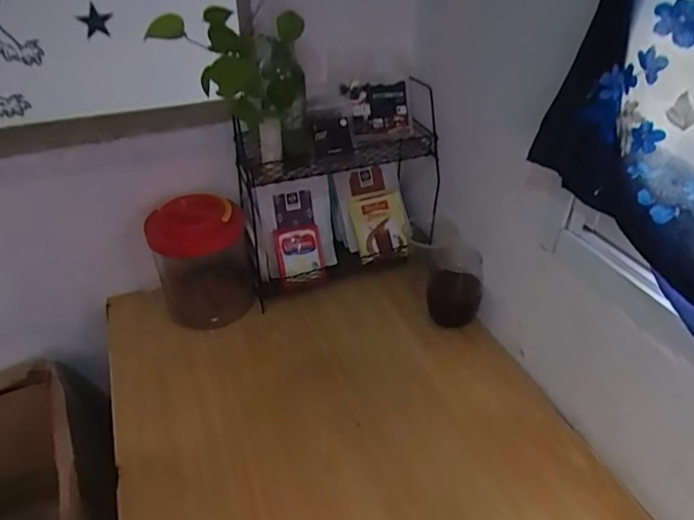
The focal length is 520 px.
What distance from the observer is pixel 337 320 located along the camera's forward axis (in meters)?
0.822

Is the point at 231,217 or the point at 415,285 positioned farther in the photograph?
the point at 415,285

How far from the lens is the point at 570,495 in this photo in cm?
60.1

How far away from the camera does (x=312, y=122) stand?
80.8 cm

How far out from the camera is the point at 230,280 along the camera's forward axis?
845mm

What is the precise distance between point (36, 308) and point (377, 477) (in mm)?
609

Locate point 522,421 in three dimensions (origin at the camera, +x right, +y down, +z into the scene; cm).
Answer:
(22.7, 20.9, 67.5)

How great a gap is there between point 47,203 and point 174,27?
308mm

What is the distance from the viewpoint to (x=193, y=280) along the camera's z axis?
2.802 ft

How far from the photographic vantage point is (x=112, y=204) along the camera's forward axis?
2.556ft

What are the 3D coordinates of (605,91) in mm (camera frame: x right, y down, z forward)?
(246, -161, 499)

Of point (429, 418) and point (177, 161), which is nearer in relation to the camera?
point (429, 418)

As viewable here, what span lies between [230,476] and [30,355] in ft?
1.585

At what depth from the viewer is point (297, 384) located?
72.4 centimetres

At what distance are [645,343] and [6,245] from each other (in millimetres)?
843

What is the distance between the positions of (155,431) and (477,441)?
1.355 feet

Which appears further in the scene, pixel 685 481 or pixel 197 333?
pixel 197 333

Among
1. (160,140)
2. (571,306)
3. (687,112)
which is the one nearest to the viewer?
(687,112)

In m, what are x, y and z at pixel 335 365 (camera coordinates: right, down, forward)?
(-0.017, 0.152, 0.751)

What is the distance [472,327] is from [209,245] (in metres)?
0.420

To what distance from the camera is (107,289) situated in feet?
2.851

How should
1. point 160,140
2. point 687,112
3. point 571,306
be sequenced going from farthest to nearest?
point 160,140 > point 571,306 > point 687,112

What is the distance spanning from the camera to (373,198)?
36.10 inches
